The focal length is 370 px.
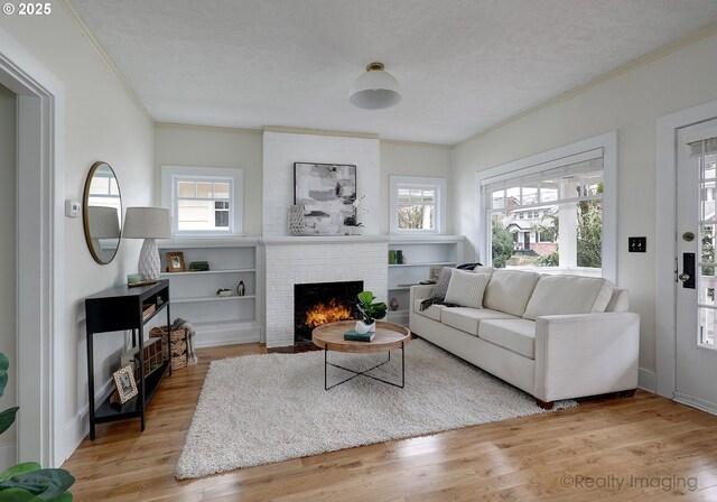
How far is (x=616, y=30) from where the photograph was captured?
254cm

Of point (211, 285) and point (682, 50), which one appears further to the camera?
point (211, 285)

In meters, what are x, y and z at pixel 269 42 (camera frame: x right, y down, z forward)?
(-0.64, -1.51, 2.67)

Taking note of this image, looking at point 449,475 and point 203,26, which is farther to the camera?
point 203,26

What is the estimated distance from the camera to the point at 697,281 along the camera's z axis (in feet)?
8.73

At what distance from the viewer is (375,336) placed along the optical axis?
10.4ft

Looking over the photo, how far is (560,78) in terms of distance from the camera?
3.30 m

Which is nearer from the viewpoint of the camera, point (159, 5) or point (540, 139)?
point (159, 5)

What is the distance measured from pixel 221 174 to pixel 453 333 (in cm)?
334

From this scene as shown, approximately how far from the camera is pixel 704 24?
2.48 metres

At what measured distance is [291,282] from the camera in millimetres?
4457

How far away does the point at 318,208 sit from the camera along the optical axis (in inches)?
188

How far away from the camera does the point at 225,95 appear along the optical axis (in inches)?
143

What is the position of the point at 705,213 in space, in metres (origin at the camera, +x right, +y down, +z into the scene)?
(2.48, -0.27, 2.63)

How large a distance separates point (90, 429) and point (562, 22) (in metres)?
4.09

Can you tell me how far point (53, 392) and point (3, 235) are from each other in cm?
86

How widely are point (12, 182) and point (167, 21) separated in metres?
1.37

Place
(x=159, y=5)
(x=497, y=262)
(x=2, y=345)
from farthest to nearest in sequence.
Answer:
(x=497, y=262) → (x=159, y=5) → (x=2, y=345)

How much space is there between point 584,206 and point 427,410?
2567 millimetres

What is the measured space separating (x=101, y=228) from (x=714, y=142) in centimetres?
439

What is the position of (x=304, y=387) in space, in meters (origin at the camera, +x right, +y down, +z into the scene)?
(-0.45, 1.13, 3.04)

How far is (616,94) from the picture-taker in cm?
318

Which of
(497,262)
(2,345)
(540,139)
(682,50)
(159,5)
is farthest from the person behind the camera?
(497,262)
